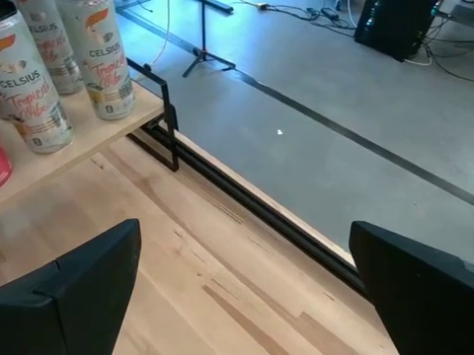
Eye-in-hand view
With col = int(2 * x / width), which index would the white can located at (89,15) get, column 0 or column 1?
Column 0.
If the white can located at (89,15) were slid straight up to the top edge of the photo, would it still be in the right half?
No.
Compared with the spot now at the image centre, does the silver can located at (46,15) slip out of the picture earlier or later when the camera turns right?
Earlier.
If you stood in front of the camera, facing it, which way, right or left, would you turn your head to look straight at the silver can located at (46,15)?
Right.
